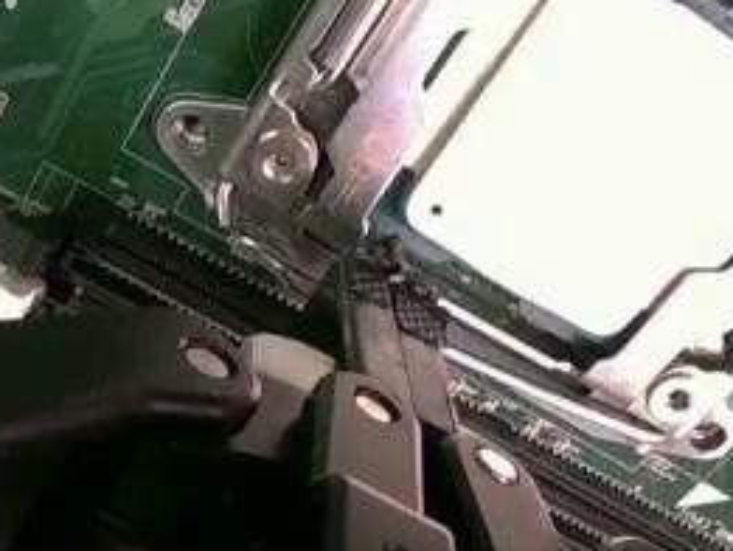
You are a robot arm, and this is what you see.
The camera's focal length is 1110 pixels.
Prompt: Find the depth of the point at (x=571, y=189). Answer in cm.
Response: 15.2 cm.

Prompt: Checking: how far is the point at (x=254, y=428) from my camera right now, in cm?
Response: 11.1 cm.

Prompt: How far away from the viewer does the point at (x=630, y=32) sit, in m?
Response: 0.143 m.

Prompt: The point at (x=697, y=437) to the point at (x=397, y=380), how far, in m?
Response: 0.073 m.

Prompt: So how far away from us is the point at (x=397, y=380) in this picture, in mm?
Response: 129 mm.

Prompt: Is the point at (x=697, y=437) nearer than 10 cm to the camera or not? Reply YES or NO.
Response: NO.

